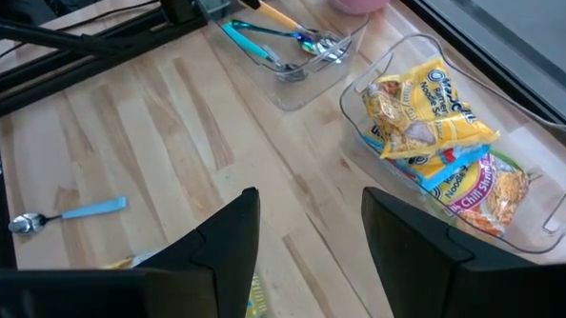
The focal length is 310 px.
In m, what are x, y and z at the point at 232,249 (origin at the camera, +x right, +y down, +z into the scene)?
(-0.011, 0.021, 0.070)

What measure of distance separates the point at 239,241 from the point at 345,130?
0.400 meters

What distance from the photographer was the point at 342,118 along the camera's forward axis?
0.467 m

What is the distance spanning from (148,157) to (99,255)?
14.6 centimetres

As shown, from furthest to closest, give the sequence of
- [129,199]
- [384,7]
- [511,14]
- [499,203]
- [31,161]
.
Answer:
[511,14], [384,7], [31,161], [129,199], [499,203]

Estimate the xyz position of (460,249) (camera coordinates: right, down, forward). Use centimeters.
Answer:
(3.8, 1.9, 6.5)

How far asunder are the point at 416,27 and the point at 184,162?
455 mm

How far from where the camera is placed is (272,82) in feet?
1.658

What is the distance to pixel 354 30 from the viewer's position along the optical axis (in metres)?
0.528

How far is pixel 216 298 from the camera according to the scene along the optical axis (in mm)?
62

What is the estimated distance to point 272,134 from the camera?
46.5 cm

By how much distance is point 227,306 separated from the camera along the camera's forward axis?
0.069m

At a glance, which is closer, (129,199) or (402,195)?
(402,195)

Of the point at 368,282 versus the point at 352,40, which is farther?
the point at 352,40

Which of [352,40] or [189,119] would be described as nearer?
[189,119]

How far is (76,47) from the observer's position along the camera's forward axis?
0.491 m

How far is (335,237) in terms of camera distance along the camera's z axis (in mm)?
394

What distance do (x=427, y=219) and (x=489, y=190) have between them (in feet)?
1.128

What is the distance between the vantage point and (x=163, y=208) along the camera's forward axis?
429 mm

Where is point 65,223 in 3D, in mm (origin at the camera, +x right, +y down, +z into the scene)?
(-301, 89, 431)

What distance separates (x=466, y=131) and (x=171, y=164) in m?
0.385

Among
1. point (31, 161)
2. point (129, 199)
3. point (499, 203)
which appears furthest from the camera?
point (31, 161)

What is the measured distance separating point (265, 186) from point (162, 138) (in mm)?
181
